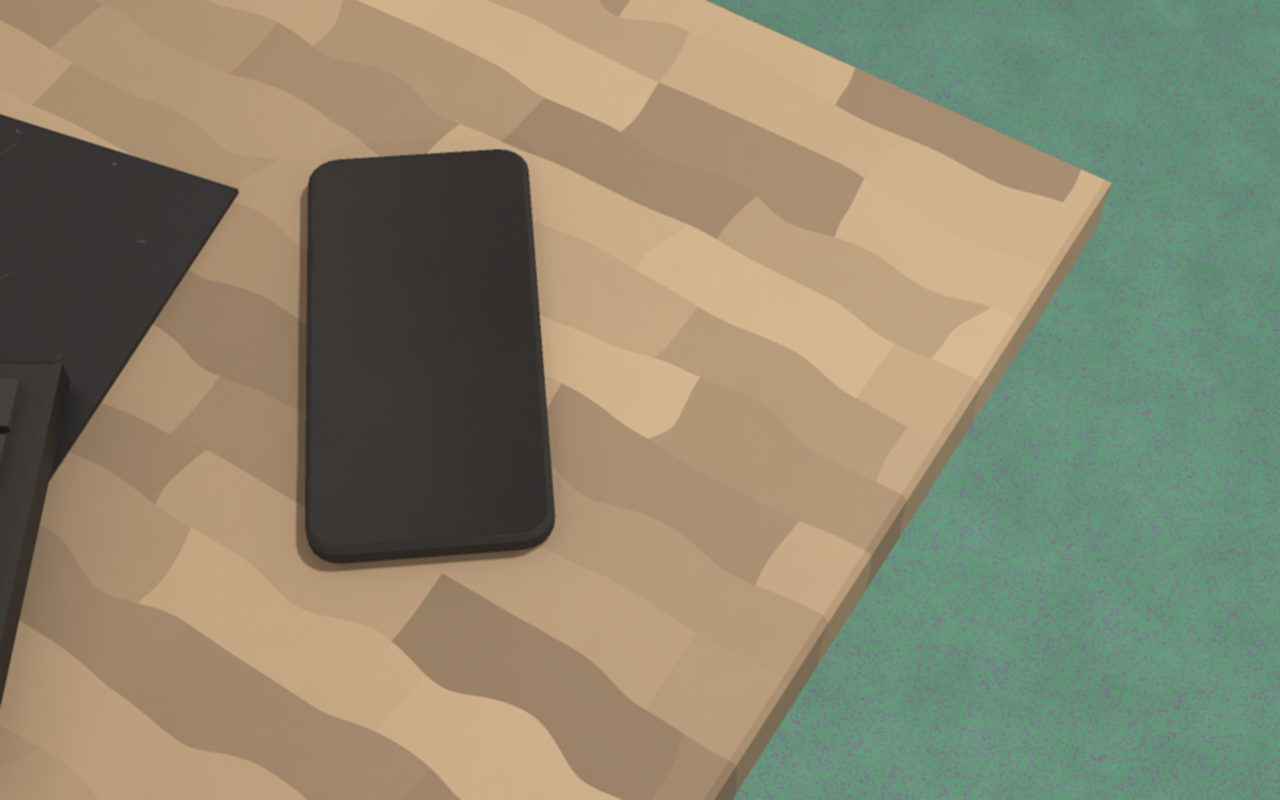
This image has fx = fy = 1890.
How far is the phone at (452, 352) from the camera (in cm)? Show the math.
Real size ≈ 7.0 cm
Opposite edges: (306, 364), (541, 346)
Size in the image = sqrt((541 - 306)^2 + (364 - 346)^2) = 236 px
Depth = focal length * real size / size in the image = 1890 * 7.0 / 236 = 56.1 cm
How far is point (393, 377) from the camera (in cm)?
55.9
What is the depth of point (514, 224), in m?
0.591
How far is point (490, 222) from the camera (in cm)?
59.2
